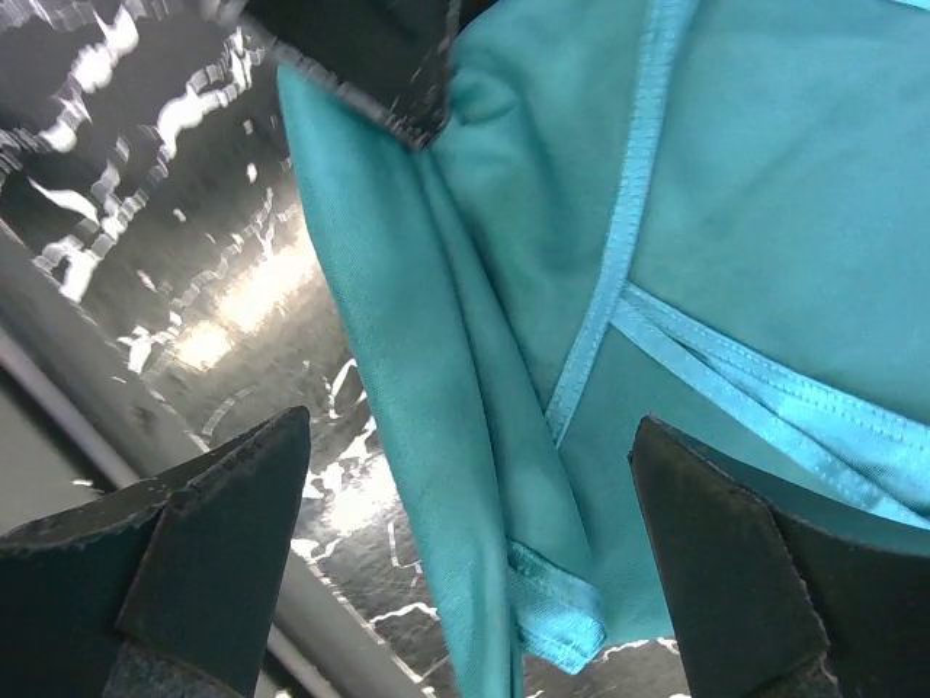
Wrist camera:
**Question:** If the end effector travels 100 millimeters straight along where it's pointed, does it stop short of the napkin at pixel (727, 218)?
Options: No | Yes
**Answer:** No

**Question:** how much left or right till im lined up with the napkin at pixel (727, 218)
Options: 87 millimeters right | 87 millimeters left
**Answer:** 87 millimeters right

